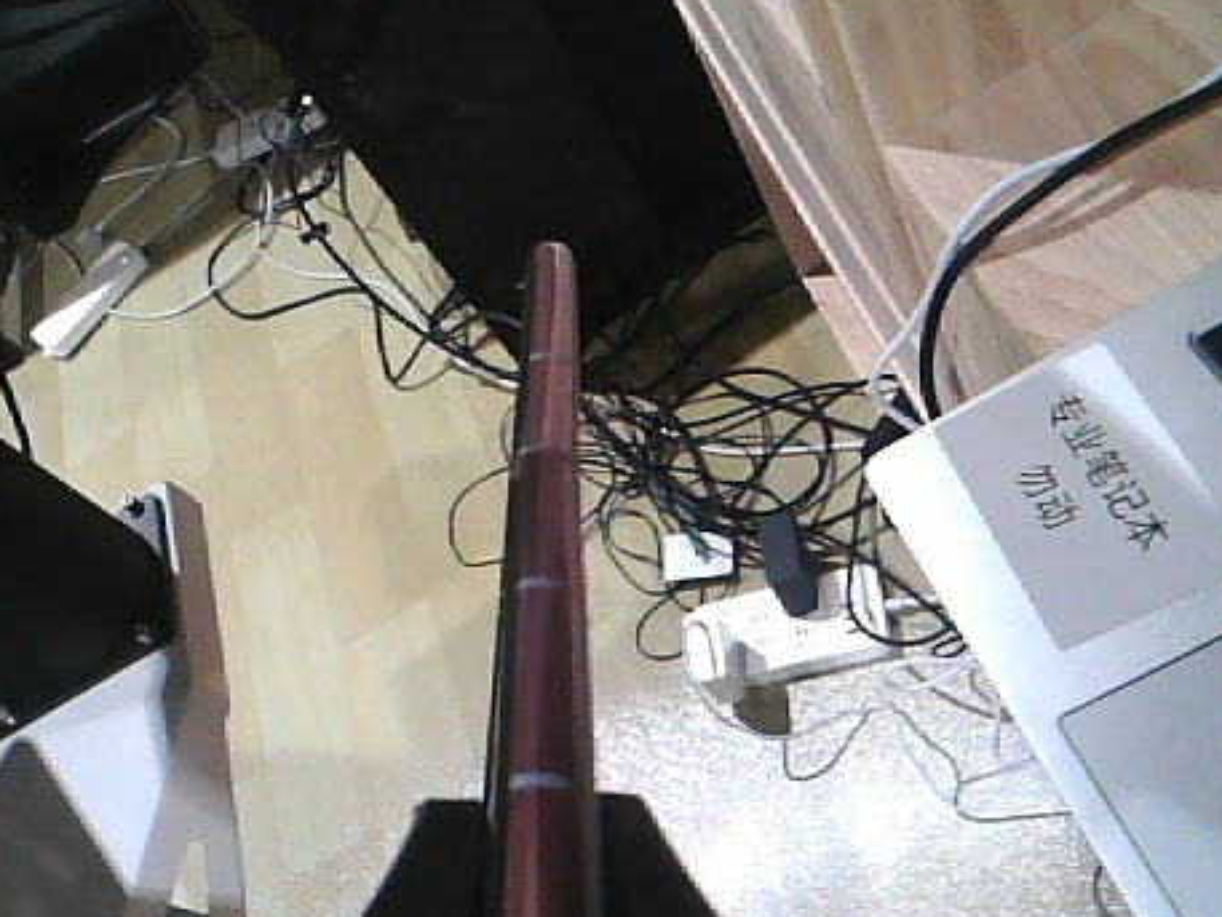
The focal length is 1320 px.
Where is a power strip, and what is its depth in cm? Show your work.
Position in the image: (747, 648)
Edges: (686, 662), (884, 608)
Span in the image = √((884 - 686)² + (662 - 608)²) = 205 px
True span ≈ 19.5 cm
Depth = focal length · true span / span in the image = 1320 · 19.5 / 205 = 125.6 cm
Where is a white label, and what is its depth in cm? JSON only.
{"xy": [1103, 517], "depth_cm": 35.4}
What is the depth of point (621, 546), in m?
1.410
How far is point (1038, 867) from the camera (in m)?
1.082
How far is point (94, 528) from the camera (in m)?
0.523
